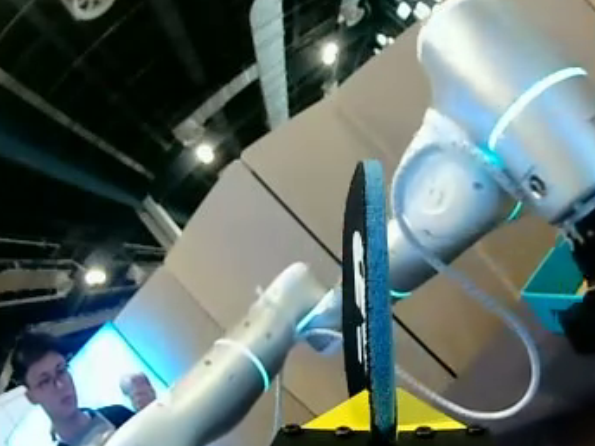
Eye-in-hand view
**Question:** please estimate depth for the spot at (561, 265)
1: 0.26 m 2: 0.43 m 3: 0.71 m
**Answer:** 3

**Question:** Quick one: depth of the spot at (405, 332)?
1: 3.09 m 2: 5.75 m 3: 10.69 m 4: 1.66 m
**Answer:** 4

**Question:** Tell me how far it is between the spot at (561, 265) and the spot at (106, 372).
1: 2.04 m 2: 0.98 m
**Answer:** 1

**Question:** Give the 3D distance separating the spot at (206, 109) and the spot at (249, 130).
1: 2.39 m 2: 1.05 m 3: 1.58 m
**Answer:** 2

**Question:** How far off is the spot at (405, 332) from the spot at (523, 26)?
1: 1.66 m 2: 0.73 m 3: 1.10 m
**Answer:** 1

